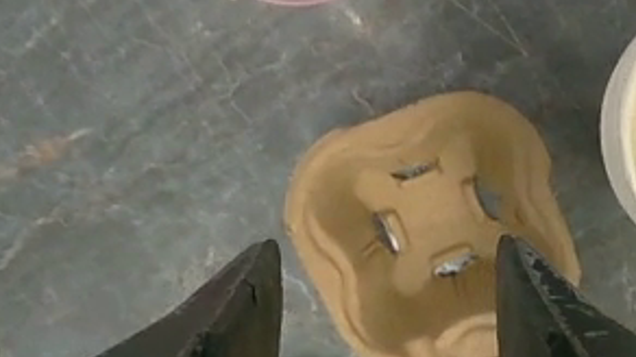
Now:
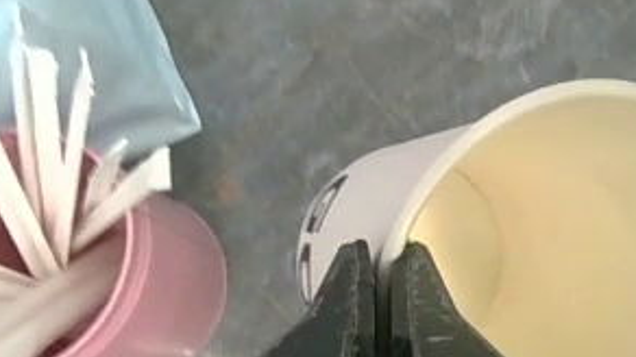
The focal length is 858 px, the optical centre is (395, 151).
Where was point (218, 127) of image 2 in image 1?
out of view
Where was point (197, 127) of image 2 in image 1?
out of view
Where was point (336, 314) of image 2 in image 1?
on the gripper
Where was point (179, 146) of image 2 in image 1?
out of view
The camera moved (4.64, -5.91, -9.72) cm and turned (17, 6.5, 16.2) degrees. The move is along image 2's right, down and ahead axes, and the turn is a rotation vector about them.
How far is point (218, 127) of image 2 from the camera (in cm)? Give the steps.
In image 1: out of view, so can't triangulate
Depth by eye ≈ 51.1 cm
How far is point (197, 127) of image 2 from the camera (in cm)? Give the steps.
In image 1: out of view, so can't triangulate
Depth by eye ≈ 50.7 cm
